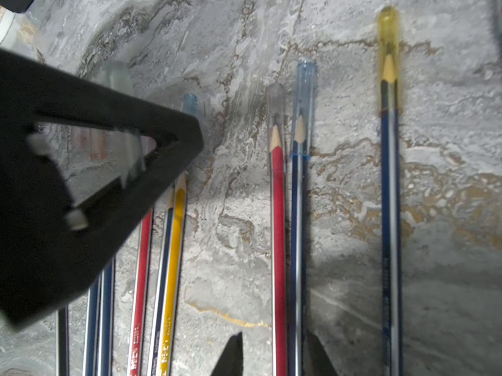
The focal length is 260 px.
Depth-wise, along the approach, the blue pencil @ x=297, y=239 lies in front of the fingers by 1.7 inches.
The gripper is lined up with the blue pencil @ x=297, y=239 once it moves 0.4 inches right and 0.7 inches up.
